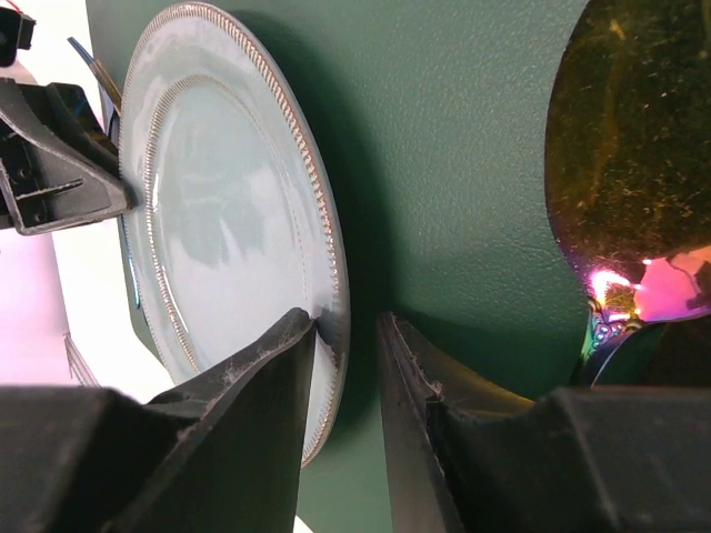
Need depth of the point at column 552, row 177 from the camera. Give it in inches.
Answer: 3.8
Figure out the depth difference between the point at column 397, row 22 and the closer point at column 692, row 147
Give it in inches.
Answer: 2.1
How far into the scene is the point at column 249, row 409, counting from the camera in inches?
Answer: 2.5
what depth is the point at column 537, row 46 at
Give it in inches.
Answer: 4.0
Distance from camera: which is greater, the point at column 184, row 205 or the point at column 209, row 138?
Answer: point at column 184, row 205
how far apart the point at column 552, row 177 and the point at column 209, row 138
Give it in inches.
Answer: 6.5
